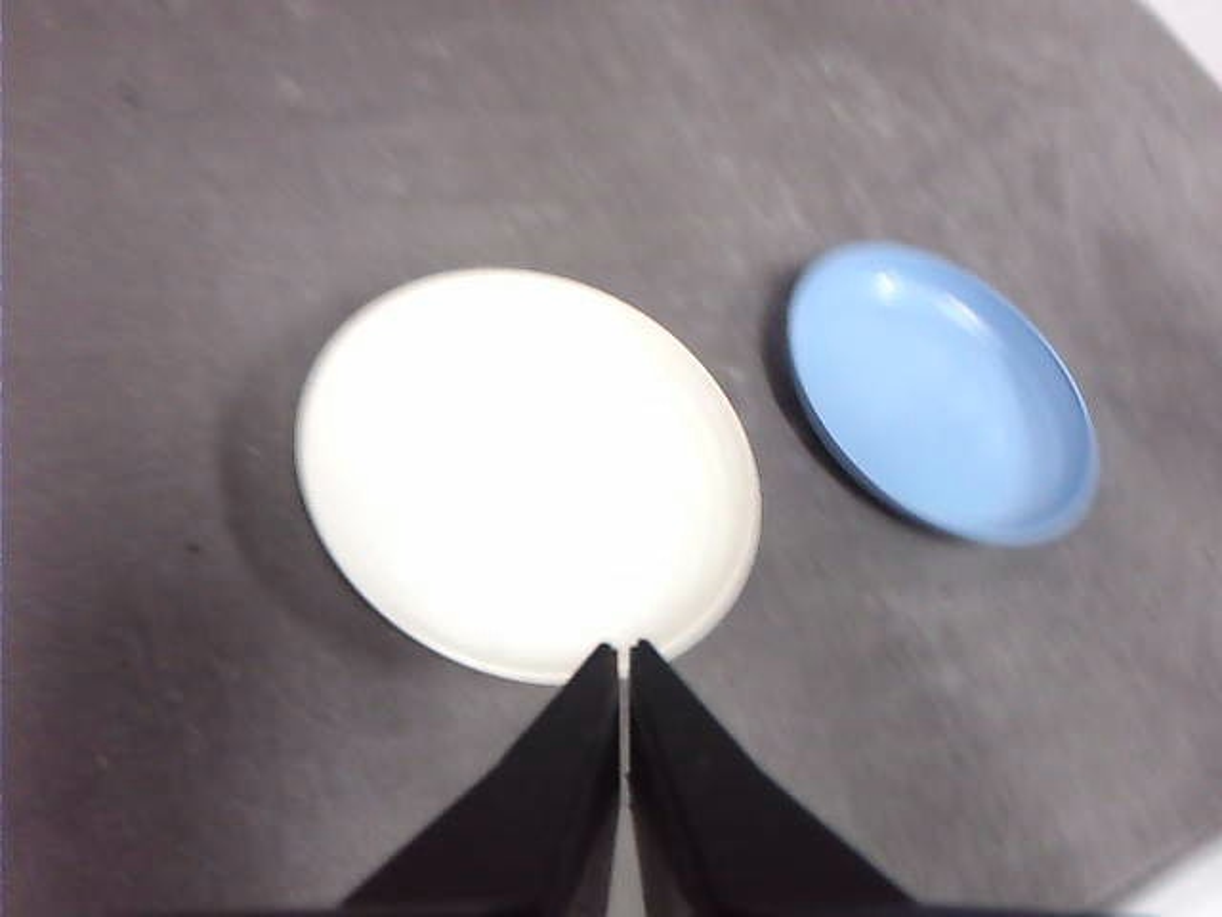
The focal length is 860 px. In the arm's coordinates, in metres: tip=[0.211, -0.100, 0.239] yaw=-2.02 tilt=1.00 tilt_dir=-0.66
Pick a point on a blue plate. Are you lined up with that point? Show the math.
Blue plate: pixel (936, 392)
Where the gripper would land, going straight down: (430, 906)
Gap right in the picture ≈ 0.263 m
Gap up in the picture ≈ 0.284 m
Picture right, in the arm's axes = (cos(yaw), sin(yaw)) = (cos(-2.02), sin(-2.02)) = (-0.434, -0.901)
Picture up, in the arm's axes = (-sin(yaw), cos(yaw)) = (0.901, -0.434)
Move = gap right · picture right + gap up · picture up = 0.263 · (-0.434, -0.901) + 0.284 · (0.901, -0.434) = (0.142, -0.360) m
Goal = tip + move = (0.211, -0.100) + (0.142, -0.360) = (0.353, -0.460) m
Length of the move = √(0.142² + (-0.360)²) = 0.387 m
Lined up (within 0.02 m)? 0.387 ≥ 0.02, so no
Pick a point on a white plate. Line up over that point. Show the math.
White plate: pixel (527, 476)
Where the gripper would land, going straight down: (430, 906)
Gap right in the picture ≈ 0.020 m
Gap up in the picture ≈ 0.174 m
Picture right, in the arm's axes = (cos(yaw), sin(yaw)) = (cos(-2.02), sin(-2.02)) = (-0.434, -0.901)
Picture up, in the arm's axes = (-sin(yaw), cos(yaw)) = (0.901, -0.434)
Move = gap right · picture right + gap up · picture up = 0.020 · (-0.434, -0.901) + 0.174 · (0.901, -0.434) = (0.148, -0.094) m
Goal = tip + move = (0.211, -0.100) + (0.148, -0.094) = (0.359, -0.194) m
Length of the move = √(0.148² + (-0.094)²) = 0.175 m
Lined up before the move (within 0.02 m)? 0.175 ≥ 0.02, so no
